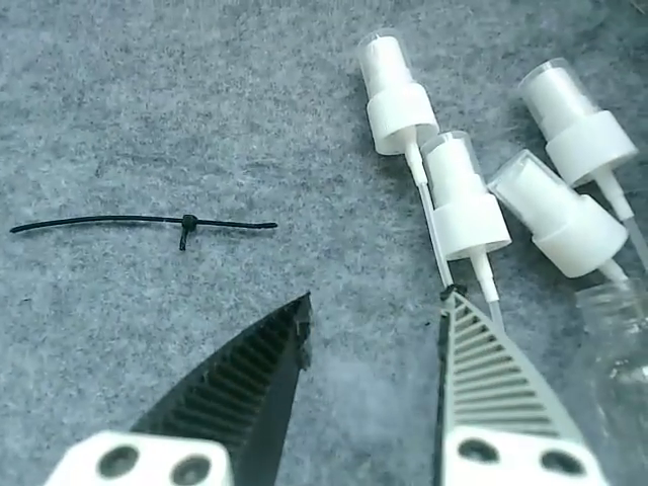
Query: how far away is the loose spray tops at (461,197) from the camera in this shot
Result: approximately 15 cm
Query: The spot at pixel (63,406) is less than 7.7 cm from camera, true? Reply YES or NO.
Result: NO
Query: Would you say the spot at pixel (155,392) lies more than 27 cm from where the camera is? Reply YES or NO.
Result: NO
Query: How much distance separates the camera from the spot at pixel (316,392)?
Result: approximately 16 cm
